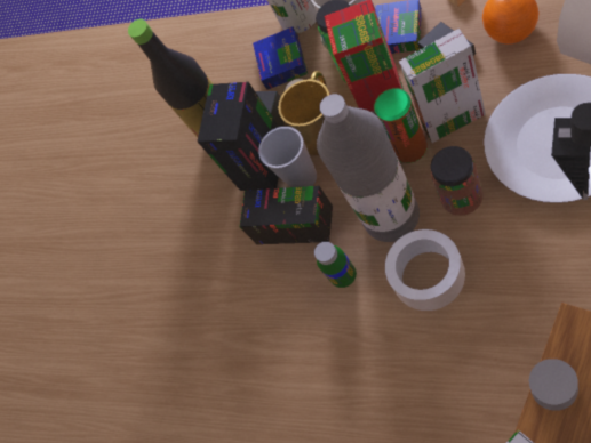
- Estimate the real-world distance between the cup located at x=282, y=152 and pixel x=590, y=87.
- Approx. 47cm.
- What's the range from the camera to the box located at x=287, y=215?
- Approx. 115cm.
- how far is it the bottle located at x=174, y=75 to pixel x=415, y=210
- Approx. 41cm.
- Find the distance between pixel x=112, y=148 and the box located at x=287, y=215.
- Approx. 44cm.
